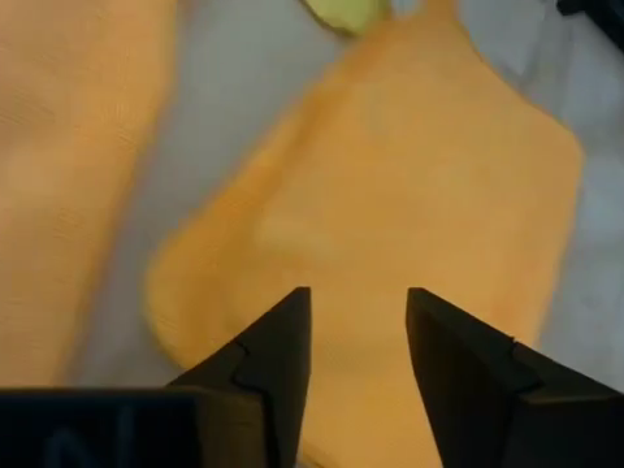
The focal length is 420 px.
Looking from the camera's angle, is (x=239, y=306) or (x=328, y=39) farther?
(x=328, y=39)

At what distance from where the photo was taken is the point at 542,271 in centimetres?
27.1

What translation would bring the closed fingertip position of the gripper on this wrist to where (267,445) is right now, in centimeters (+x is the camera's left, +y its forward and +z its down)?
(2.0, -5.2, 0.9)

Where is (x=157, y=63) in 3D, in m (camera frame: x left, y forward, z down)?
(0.069, 0.191, -0.077)

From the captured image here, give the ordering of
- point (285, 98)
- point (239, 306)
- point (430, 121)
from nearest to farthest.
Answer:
point (239, 306) → point (285, 98) → point (430, 121)

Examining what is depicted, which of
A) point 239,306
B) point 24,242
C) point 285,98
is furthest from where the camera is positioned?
point 285,98

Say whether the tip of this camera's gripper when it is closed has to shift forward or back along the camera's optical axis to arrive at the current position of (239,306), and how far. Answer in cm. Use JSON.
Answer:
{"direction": "forward", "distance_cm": 7.1}

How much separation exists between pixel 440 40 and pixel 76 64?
0.760 ft

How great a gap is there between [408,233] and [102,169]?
152mm

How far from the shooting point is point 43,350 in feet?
0.473

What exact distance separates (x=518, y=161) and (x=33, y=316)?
0.954 ft

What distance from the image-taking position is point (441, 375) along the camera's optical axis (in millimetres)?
81

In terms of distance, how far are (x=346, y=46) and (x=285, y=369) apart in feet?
0.755

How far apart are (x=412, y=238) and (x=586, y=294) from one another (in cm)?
15.6

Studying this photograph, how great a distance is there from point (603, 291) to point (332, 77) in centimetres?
24.8

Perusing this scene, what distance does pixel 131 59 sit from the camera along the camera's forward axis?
18.6cm

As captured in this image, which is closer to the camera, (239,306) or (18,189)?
(18,189)

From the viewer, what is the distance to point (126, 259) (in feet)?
0.549

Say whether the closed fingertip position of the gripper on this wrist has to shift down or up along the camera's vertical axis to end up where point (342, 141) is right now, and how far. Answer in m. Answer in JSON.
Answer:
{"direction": "up", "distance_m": 0.071}

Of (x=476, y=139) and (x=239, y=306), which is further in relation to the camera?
(x=476, y=139)

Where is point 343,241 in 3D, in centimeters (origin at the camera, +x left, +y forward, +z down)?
(-1.6, 21.1, 0.4)

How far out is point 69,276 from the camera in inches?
6.01

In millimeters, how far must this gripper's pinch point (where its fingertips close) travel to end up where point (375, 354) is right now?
100

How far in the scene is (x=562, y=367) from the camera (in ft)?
0.211

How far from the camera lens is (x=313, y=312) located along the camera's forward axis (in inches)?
7.60

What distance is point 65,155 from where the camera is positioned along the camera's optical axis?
16.0 centimetres

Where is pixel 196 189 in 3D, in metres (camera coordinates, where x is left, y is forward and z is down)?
(0.050, 0.187, -0.020)
